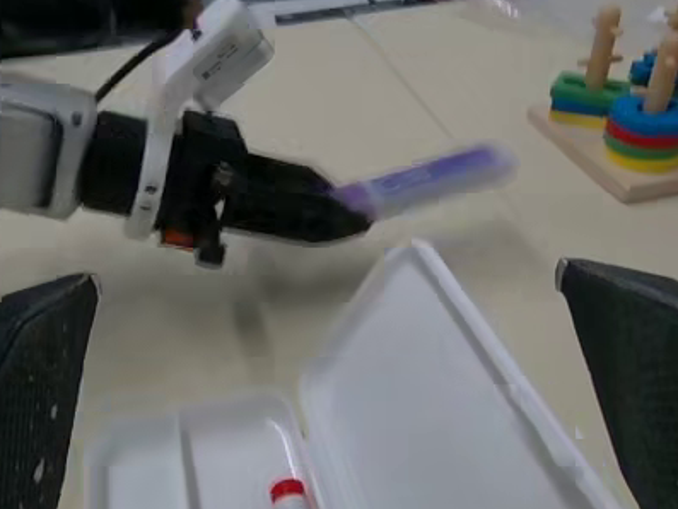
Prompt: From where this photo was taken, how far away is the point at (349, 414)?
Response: 26.5 cm.

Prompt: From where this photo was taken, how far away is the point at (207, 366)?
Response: 32.3 cm.

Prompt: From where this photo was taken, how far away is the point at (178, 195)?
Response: 29.6 cm.

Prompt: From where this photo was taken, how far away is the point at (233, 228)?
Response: 31.3 cm.

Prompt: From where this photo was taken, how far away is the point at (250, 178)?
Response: 30.3 cm.

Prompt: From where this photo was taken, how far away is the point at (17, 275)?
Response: 37.4 cm.

